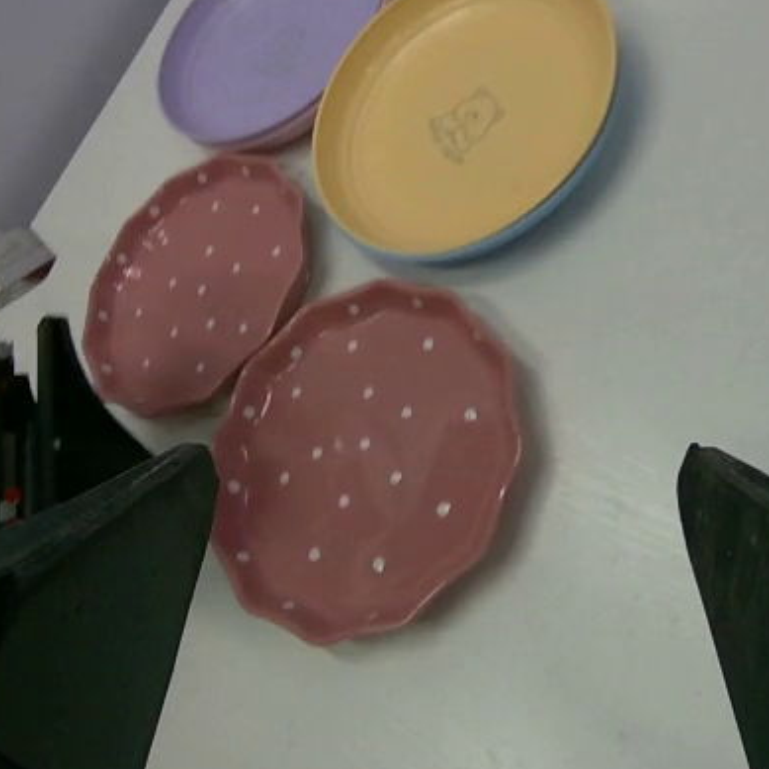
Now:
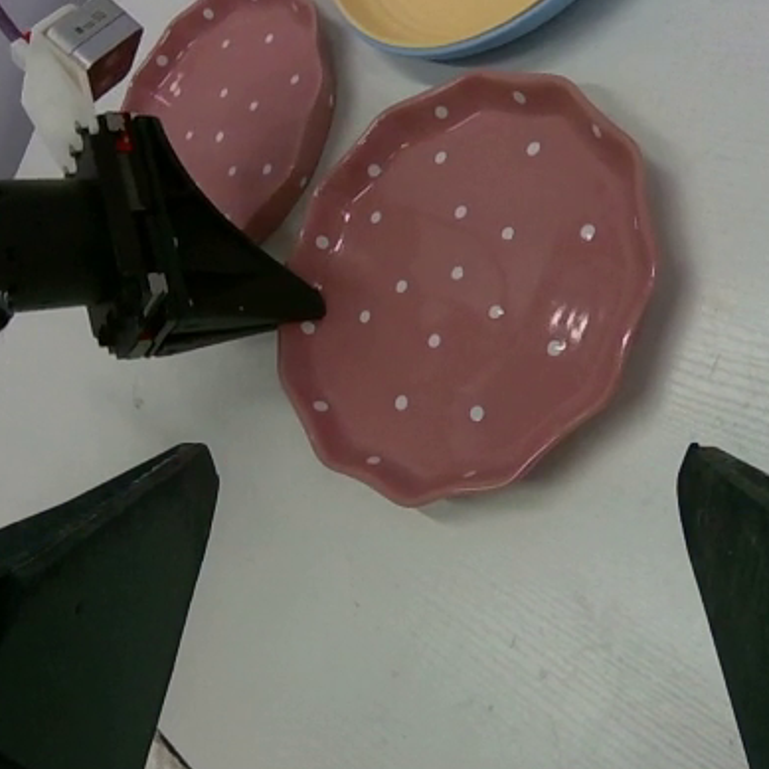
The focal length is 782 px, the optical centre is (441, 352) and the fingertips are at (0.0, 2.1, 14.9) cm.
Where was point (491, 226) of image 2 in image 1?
[393, 406]
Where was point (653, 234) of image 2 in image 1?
[519, 421]
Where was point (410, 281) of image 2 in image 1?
[324, 449]
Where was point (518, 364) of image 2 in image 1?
[413, 522]
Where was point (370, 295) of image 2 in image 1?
[290, 460]
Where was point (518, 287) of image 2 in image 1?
[414, 458]
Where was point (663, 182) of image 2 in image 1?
[532, 382]
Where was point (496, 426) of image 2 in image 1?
[394, 574]
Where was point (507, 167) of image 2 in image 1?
[406, 358]
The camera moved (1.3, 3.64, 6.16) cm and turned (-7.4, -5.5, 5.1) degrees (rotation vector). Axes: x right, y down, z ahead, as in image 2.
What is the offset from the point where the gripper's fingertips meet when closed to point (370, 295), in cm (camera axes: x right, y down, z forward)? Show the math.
Same point in image 1: (290, 460)
Lens distortion: small
Corrected for the turn = (290, 460) rotated by (7.4, 5.5, -5.1) degrees = (373, 367)
Shift in y = 367 − 295 = 72 px
Pixels from centre = 367 − 352 = 15 px
Depth = (focal length × move down − pixels from centre × move ahead) / shift = (782 × 3.64 − 15 × 6.16) / 72 = (2846.48 − 92.4) / 72 = 2754.08 / 72 = 38.3 cm
Right of the camera = (x − centre x) × depth / focal length = (370 − 441) × 38.3 / 782 = -3.5 cm
Down from the camera = (y − centre y) × depth / focal length = (295 − 352) × 38.3 / 782 = -2.8 cm
Offset = (right, down, depth) − fingertips = (-3.5, -2.8, 38.3) − (0.0, 2.1, 14.9) = (-3.5, -4.9, 23.4) cm
Between the fingers? no
